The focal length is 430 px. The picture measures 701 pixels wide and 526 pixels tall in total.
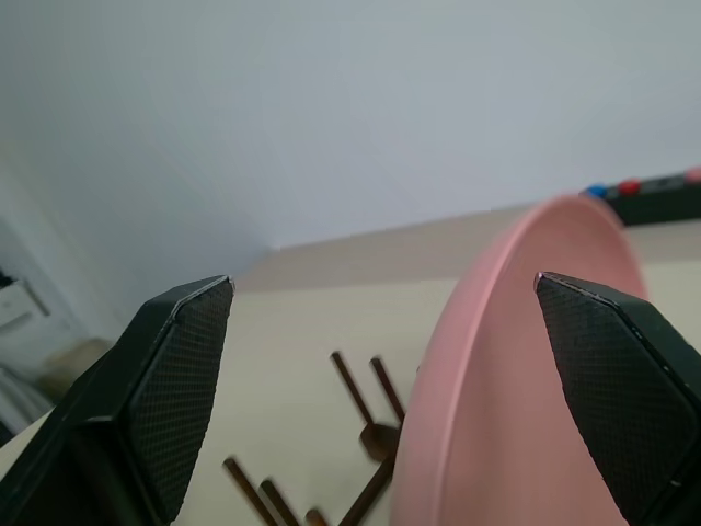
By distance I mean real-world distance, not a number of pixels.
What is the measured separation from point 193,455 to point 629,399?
75mm

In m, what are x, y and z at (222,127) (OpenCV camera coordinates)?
(-0.237, -0.263, 0.843)

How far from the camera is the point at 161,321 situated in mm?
70

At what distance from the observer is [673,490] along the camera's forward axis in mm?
61

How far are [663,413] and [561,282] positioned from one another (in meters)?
0.036

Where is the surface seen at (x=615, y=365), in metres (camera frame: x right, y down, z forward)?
(0.047, 0.018, 0.073)

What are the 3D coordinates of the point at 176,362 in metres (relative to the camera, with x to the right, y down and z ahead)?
(-0.027, 0.016, 0.070)

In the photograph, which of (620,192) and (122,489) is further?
(620,192)

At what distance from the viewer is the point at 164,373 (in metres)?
0.066

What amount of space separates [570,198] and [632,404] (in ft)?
0.281

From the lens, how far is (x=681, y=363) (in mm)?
62

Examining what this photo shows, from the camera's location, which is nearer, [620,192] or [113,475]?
[113,475]

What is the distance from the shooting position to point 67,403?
0.059m

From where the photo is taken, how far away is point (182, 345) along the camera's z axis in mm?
72

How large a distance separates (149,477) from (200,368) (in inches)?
0.87

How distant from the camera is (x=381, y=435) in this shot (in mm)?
303

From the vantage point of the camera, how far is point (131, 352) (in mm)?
64

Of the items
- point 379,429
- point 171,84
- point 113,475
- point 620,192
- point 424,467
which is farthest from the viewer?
point 171,84

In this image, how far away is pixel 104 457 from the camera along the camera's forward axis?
5.7cm

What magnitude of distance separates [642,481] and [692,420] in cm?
1.6

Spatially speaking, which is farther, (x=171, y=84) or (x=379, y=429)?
(x=171, y=84)

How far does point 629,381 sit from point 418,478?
44mm

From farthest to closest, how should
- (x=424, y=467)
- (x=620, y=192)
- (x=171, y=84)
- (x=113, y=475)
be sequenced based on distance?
(x=171, y=84) > (x=620, y=192) > (x=424, y=467) > (x=113, y=475)
